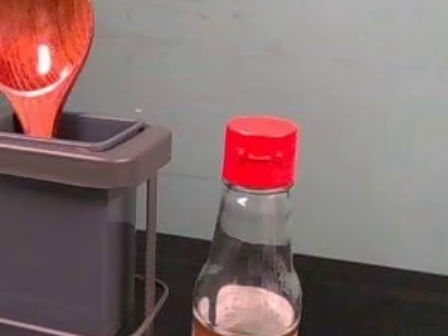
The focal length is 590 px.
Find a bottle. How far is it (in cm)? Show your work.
Pixel: (247, 324)
Endpoints: (192, 299), (300, 306)
Size in pixels = √((300 − 192)² + (306 − 299)²) = 108 px
Physical size ≈ 4.5 cm
Distance from the camera = focal length × physical size / size in pixels = 590 × 4.5 / 108 = 24.6 cm
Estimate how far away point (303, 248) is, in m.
0.83
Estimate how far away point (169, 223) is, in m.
0.88
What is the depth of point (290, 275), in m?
0.24
